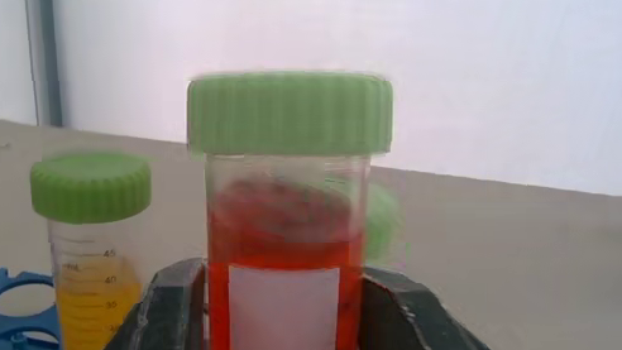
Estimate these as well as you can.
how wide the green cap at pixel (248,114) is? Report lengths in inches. around 0.5 in
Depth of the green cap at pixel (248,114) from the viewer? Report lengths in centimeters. around 7.2 cm
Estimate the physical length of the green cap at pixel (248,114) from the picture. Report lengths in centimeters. around 3.2 cm
